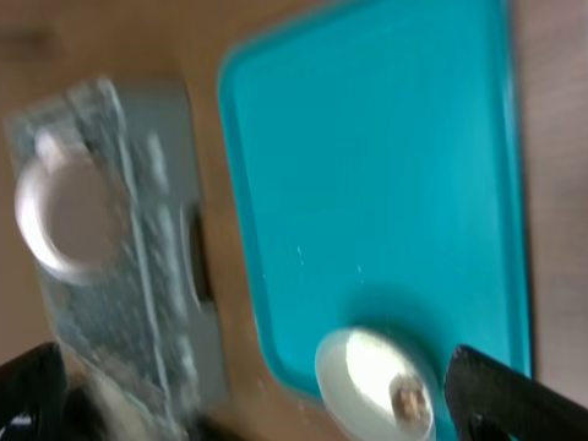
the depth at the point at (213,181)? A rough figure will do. approximately 21 in
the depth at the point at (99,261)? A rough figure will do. approximately 23 in
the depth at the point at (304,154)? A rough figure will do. approximately 17 in
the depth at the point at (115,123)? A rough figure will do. approximately 20 in
